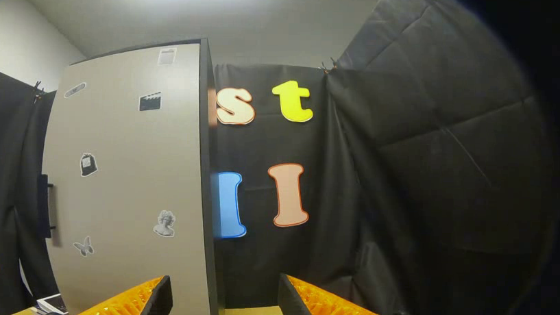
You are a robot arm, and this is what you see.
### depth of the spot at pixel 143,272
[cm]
27.2 cm.

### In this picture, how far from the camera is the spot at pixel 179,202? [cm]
31.7 cm.

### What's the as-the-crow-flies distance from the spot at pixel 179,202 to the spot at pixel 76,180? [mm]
222 mm.

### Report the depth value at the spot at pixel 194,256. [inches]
11.9 in.

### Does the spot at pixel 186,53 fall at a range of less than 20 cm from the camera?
No.

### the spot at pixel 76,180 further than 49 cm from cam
No.

